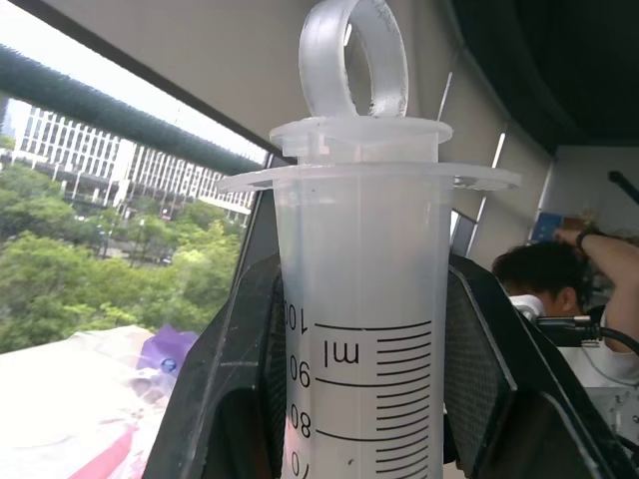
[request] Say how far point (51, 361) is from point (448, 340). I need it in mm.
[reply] As the crow flies, point (51, 361) to point (448, 340) is 529 mm.
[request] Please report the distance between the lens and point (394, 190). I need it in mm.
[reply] Measured from the camera, point (394, 190) is 70 mm away.
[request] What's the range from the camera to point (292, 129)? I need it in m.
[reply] Point (292, 129) has a depth from the camera of 0.076 m.
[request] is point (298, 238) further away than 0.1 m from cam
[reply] No
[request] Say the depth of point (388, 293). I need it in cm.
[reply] The camera sees point (388, 293) at a depth of 7.2 cm.
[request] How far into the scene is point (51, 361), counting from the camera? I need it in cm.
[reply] The distance from the camera to point (51, 361) is 46.4 cm.
